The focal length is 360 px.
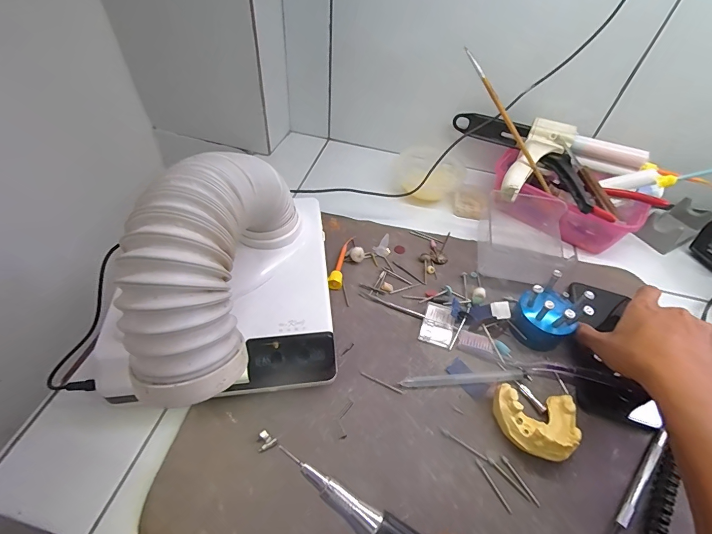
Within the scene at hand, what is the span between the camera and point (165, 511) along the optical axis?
274mm

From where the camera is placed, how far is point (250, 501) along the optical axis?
0.285m

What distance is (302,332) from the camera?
0.310 metres

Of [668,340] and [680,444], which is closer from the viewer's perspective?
[680,444]

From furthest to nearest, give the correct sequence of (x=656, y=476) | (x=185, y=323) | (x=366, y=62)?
(x=366, y=62), (x=656, y=476), (x=185, y=323)

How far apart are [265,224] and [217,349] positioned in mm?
149

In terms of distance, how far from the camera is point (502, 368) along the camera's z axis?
0.371m

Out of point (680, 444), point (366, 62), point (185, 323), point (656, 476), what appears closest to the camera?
point (185, 323)

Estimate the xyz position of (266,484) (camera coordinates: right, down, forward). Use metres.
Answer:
(-0.072, 0.176, 0.292)

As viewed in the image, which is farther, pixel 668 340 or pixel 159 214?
pixel 668 340

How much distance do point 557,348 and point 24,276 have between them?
566 millimetres

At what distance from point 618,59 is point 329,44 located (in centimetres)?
38.1

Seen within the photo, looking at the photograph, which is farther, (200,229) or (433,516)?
(433,516)

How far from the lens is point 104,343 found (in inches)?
11.72

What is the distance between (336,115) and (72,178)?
42.3 cm

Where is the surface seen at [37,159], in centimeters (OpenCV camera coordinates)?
(-21.2, -7.1, 24.1)

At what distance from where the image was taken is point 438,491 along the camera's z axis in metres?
0.299

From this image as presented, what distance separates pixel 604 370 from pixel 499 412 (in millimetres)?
128

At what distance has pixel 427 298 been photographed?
41.9 cm

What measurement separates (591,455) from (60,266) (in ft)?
1.833

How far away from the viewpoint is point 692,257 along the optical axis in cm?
50.8

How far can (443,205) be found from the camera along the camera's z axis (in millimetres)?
539

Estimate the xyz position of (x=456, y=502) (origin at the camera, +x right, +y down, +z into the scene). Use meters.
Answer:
(0.081, 0.191, 0.294)
